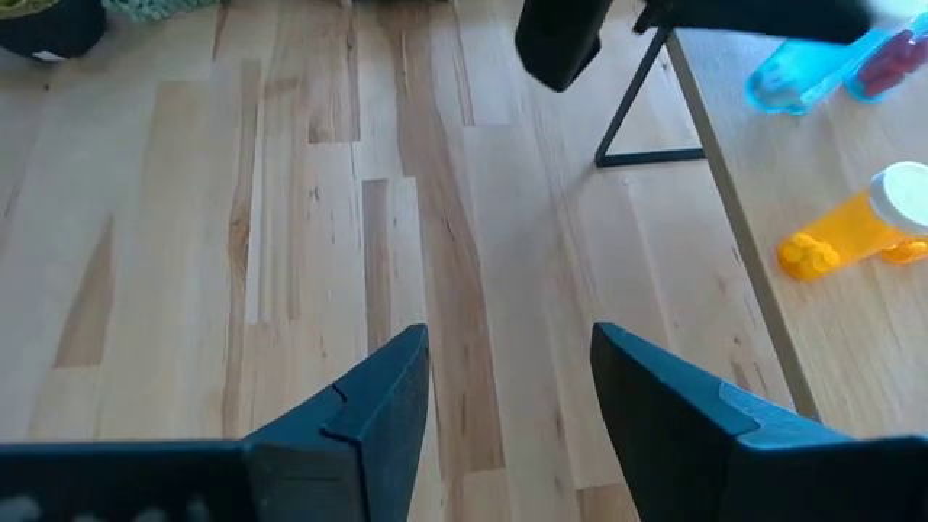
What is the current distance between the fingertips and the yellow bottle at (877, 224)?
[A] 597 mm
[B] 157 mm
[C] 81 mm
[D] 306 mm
B
